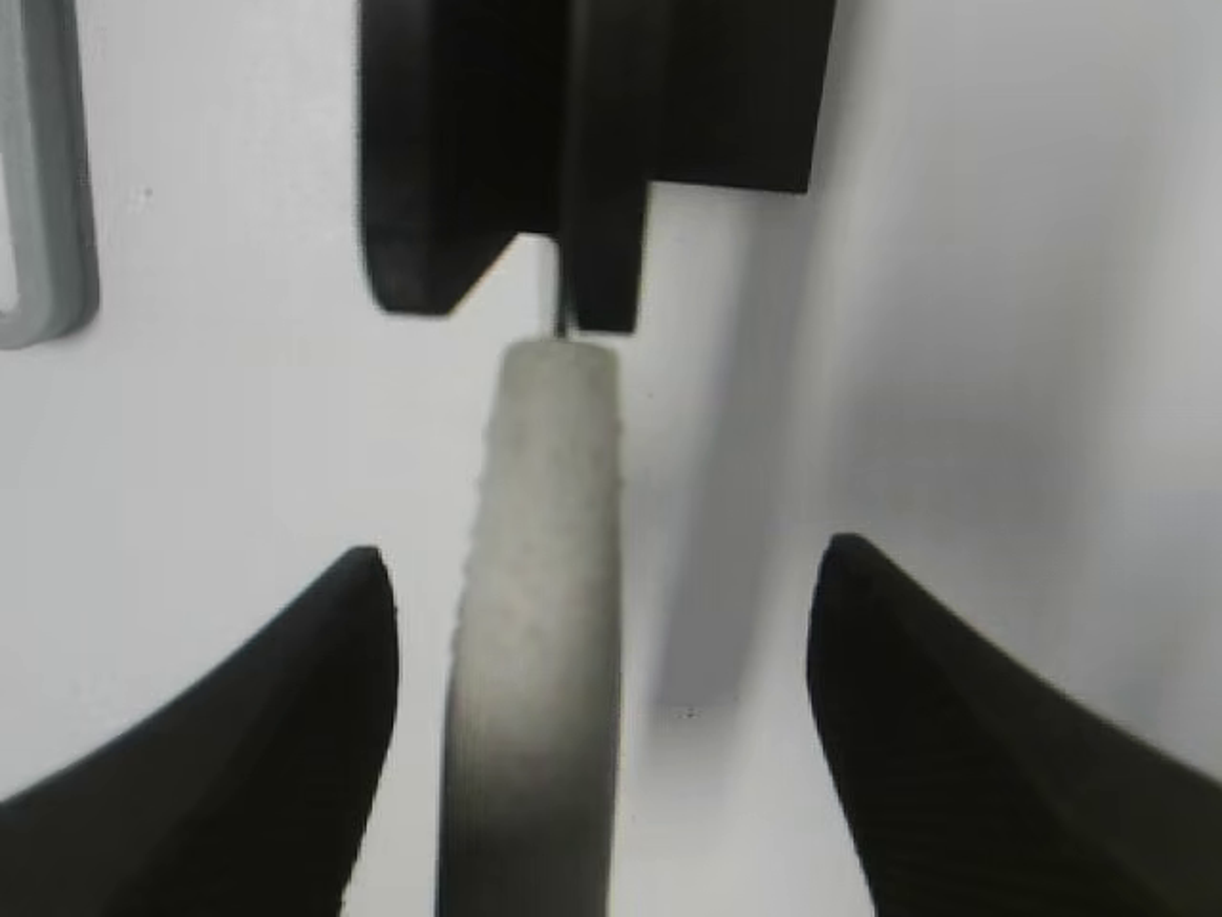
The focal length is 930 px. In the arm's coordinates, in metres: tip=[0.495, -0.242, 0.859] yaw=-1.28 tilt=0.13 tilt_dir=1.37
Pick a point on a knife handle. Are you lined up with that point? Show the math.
Knife handle: pixel (537, 629)
Going straight down, the gripper lands at: (605, 619)
Error right in the picture ≈ -0.002 m
Error up in the picture ≈ 0.024 m
Picture right, in the arm's axes = (cos(yaw), sin(yaw)) = (cos(-1.28), sin(-1.28)) = (0.287, -0.958)
Picture up, in the arm's axes = (-sin(yaw), cos(yaw)) = (0.958, 0.287)
Move = error right · picture right + error up · picture up = -0.002 · (0.287, -0.958) + 0.024 · (0.958, 0.287) = (0.022, 0.009) m
New position = tip + move = (0.495, -0.242) + (0.022, 0.009) = (0.517, -0.233) m
Length of the move = √(0.022² + 0.009²) = 0.024 m
Lined up (within 0.02 m)? 0.024 ≥ 0.02, so no
